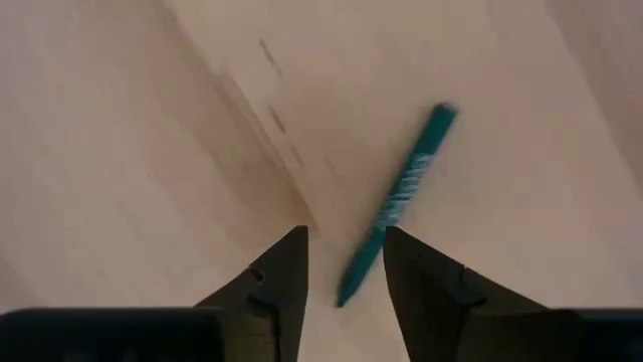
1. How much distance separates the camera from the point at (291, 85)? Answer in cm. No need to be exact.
Approximately 12 centimeters.
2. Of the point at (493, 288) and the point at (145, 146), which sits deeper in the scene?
Looks like the point at (145, 146).
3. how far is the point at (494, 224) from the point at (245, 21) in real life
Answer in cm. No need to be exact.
Close to 12 centimeters.
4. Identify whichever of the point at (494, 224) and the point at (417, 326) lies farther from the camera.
The point at (494, 224) is more distant.
